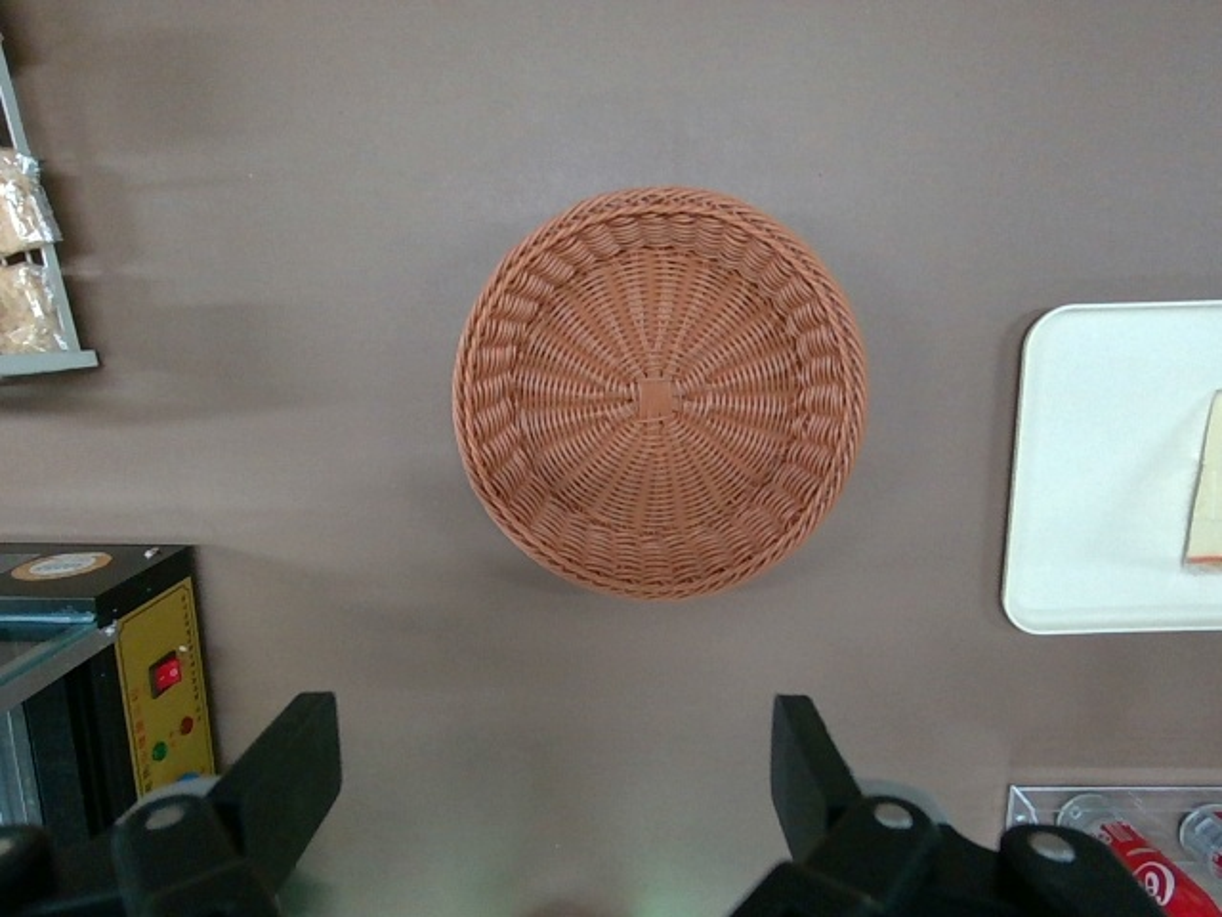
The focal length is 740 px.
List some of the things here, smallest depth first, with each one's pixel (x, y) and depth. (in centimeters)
black toaster oven: [104, 700], 50.4 cm
plastic wrapped bread: [29, 314], 54.4 cm
gray rack: [71, 358], 55.8 cm
round wicker basket: [661, 392], 56.6 cm
white tray: [1116, 400], 57.2 cm
red soda can: [1095, 814], 63.9 cm

